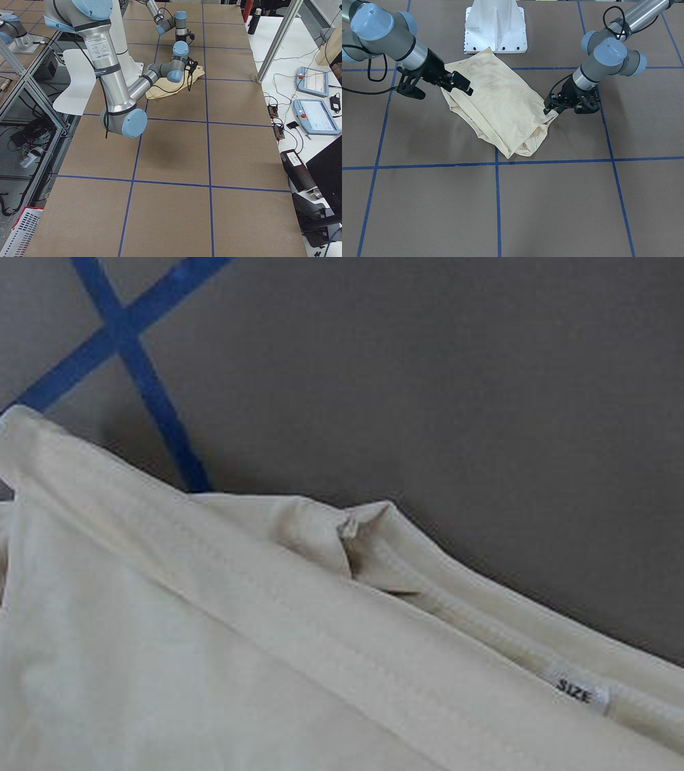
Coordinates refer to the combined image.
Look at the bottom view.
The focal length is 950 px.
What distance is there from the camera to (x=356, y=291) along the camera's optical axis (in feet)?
0.914

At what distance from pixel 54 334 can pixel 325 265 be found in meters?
0.109

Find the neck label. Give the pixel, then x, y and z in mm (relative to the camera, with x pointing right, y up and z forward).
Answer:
(576, 689), at (66, -50, 266)

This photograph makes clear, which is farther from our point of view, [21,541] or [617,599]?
[21,541]

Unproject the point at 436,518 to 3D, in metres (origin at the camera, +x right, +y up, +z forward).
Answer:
(0.028, -0.002, 0.281)

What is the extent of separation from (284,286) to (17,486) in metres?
0.119

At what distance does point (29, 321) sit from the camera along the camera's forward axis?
13.36 inches

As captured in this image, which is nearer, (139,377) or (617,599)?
(617,599)

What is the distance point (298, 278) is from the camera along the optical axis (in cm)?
28.7

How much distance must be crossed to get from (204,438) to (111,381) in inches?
1.61

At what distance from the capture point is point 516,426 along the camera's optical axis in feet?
0.866

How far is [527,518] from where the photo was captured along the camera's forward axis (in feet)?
0.879

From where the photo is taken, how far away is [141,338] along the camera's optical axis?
318 mm

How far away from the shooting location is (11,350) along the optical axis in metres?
0.346

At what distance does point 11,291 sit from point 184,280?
0.248 feet

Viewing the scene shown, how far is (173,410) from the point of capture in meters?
0.317

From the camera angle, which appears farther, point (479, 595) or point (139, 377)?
point (139, 377)

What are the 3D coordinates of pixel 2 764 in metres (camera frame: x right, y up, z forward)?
(-0.131, -0.096, 0.364)
